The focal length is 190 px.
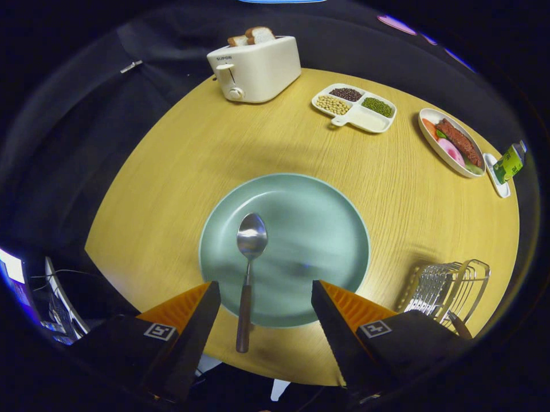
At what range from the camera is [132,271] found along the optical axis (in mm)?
233

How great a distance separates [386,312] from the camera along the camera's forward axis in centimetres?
7.9

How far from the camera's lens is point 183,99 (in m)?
0.43

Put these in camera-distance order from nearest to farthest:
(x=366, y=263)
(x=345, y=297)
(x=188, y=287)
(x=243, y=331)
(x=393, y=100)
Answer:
1. (x=345, y=297)
2. (x=243, y=331)
3. (x=366, y=263)
4. (x=188, y=287)
5. (x=393, y=100)

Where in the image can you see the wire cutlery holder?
[446,289]

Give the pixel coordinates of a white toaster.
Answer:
(254, 68)

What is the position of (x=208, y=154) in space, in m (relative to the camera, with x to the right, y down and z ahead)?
(-0.114, -0.103, 0.300)

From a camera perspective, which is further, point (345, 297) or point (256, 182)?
point (256, 182)

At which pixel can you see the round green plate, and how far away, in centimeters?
[314,229], 22.0 centimeters

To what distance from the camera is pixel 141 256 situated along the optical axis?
0.24m

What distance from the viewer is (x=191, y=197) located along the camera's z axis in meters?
0.27

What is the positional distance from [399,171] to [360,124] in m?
0.12

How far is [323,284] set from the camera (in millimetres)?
133

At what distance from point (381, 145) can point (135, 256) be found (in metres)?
0.47

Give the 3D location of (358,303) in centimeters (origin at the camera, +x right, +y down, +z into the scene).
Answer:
(5.5, 7.1, 9.7)

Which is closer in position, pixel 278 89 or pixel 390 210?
pixel 390 210

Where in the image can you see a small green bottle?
(509,162)

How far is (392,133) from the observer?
0.28 metres

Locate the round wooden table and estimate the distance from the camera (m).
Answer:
(193, 154), 0.306 m

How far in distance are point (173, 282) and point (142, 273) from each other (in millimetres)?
68

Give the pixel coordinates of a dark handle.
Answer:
(460, 326)

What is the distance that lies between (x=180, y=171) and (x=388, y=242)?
0.34 meters

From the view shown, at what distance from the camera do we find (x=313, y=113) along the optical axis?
1.047 feet
